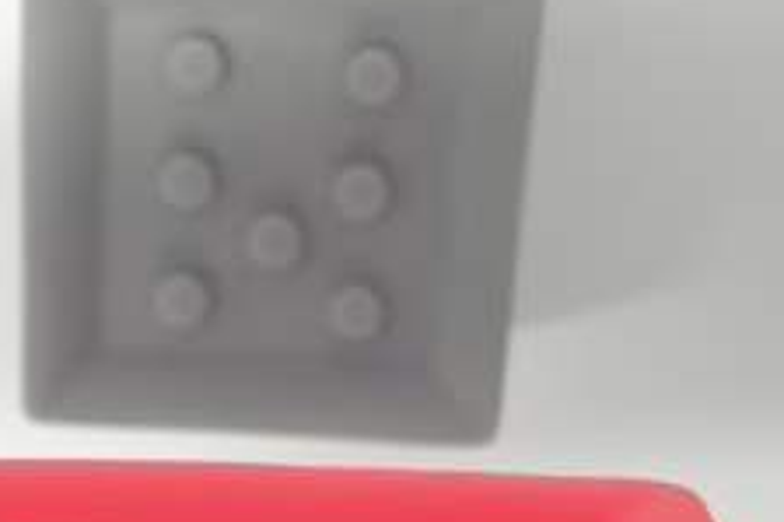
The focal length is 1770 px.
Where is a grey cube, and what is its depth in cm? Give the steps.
Position in the image: (278, 124)
Endpoints: (25, 160), (521, 188)
Span in the image = √((521 - 25)² + (188 - 160)²) = 497 px
Actual span ≈ 5.4 cm
Distance = focal length × actual span / span in the image = 1770 × 5.4 / 497 = 19.2 cm
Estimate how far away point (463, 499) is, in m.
0.103
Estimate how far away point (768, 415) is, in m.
0.258
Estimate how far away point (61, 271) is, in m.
0.196
